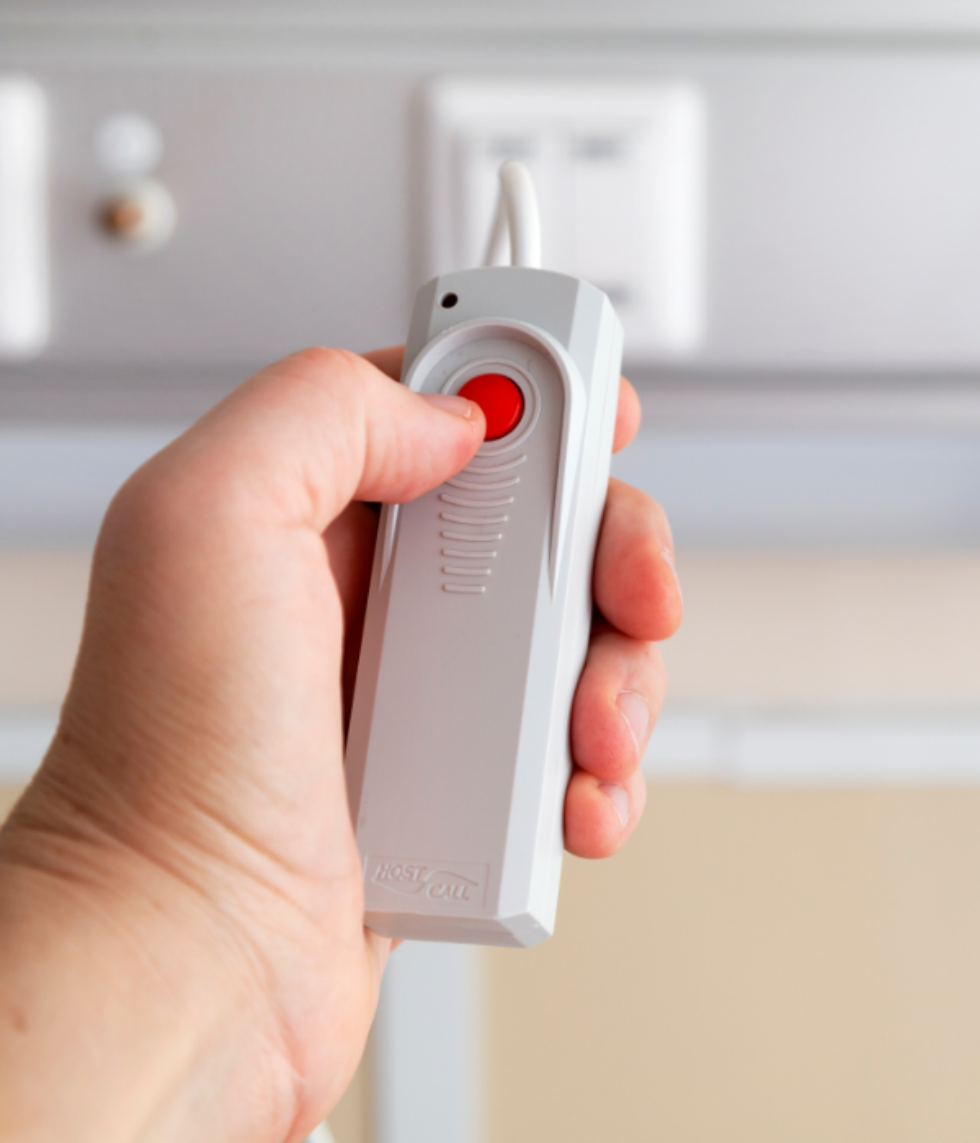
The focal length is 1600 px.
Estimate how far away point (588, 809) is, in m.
0.339
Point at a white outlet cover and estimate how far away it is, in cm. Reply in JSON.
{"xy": [582, 191], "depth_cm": 44.9}
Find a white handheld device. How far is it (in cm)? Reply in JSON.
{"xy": [484, 608], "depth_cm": 32.6}
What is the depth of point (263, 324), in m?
0.457
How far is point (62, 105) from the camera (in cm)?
44.9
